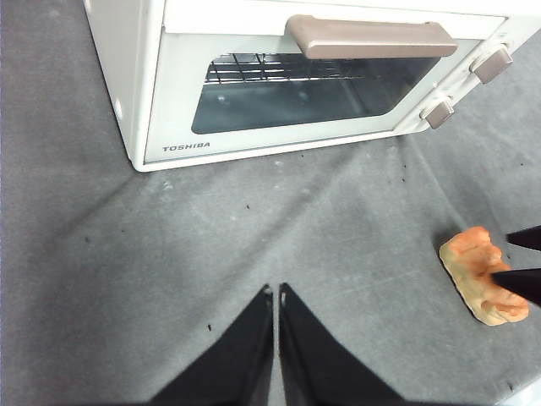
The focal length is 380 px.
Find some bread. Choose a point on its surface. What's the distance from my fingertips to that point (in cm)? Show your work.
Where the fingertips would meet: pixel (276, 281), depth: about 13.3 cm
Bread: pixel (468, 255), depth: about 41.3 cm
Ahead = object depth - fingertip depth = 41.3 - 13.3 = 28.0 cm
Right of the fingertips: about 20.5 cm
Down from the fingertips: about 2.9 cm
Total distance = sqrt(ahead^2 + right^2 + down^2) = sqrt(28.0^2 + 20.5^2 + 2.9^2) = 34.8 cm
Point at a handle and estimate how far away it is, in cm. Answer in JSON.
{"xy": [322, 38], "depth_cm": 22.4}
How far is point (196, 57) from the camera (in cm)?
22.9
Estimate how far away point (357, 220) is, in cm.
42.7
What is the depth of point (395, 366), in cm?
36.2
